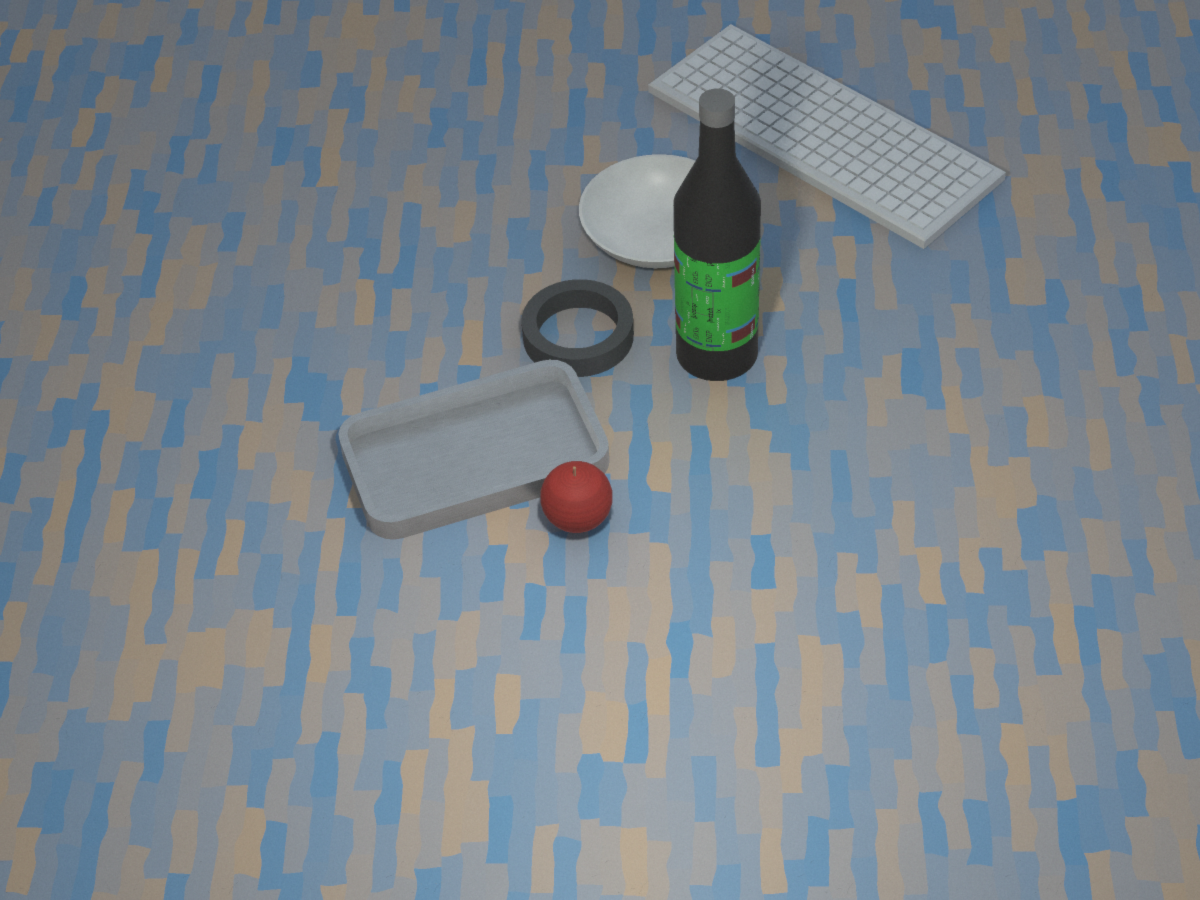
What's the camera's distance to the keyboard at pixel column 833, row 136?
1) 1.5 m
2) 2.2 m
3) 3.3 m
2
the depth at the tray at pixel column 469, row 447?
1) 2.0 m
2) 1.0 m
1
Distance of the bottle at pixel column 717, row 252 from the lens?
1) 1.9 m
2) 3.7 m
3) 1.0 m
1
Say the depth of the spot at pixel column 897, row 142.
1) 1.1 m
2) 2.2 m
2
